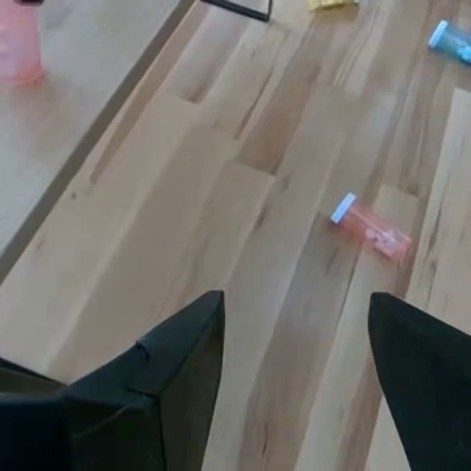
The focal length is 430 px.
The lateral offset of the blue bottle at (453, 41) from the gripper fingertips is 18 centimetres to the right.
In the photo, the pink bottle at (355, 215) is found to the right of the gripper.
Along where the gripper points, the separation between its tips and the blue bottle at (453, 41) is 38 centimetres.
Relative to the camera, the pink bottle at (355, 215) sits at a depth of 34 centimetres.
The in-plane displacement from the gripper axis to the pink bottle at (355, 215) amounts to 6 centimetres to the right and 4 centimetres down.
